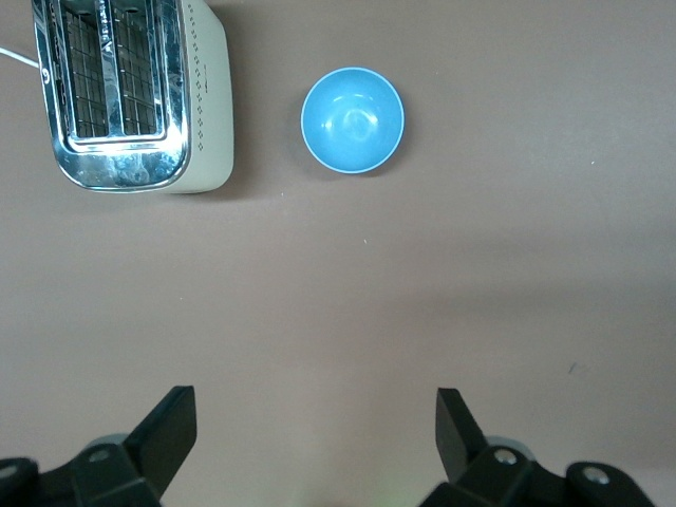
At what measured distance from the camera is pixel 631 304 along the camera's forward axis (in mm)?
601

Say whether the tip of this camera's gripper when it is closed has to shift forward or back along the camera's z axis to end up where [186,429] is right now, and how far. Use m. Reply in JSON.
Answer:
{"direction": "back", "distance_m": 0.019}

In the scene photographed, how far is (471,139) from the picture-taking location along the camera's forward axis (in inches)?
22.72

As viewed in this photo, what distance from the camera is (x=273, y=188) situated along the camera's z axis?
23.62 inches

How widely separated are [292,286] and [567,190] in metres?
0.42

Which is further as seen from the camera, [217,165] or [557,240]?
[557,240]

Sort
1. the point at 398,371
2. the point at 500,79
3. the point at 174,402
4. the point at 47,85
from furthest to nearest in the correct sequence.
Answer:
the point at 398,371 → the point at 500,79 → the point at 47,85 → the point at 174,402

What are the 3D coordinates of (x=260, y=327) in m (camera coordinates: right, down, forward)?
(-0.125, 0.108, 0.631)

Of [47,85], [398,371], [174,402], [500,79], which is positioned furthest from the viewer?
[398,371]

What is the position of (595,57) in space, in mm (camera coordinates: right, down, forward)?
(346, -274, 553)

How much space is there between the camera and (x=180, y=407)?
13.8 centimetres

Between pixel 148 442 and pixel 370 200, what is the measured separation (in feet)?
1.67

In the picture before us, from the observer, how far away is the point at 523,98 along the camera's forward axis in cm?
56.5

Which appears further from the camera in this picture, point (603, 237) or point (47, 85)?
point (603, 237)

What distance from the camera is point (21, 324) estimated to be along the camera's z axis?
0.65 m

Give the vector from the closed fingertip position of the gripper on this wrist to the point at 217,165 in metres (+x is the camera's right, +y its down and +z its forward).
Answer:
(-0.147, -0.180, 0.353)

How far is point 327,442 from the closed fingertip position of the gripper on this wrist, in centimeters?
54.3

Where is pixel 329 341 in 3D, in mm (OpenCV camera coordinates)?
(-19, 128, 629)

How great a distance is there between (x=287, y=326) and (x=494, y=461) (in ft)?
1.78

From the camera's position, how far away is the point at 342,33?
0.56 meters

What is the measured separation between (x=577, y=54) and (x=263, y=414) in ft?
2.29

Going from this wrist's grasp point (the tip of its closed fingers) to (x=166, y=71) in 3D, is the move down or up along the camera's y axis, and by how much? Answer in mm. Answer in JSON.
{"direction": "up", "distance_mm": 257}

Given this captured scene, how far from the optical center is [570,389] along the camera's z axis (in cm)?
62.4

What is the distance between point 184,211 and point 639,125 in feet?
2.17

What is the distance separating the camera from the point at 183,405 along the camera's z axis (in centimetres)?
14.0

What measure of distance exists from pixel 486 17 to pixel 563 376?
20.99 inches

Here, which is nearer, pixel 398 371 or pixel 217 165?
pixel 217 165
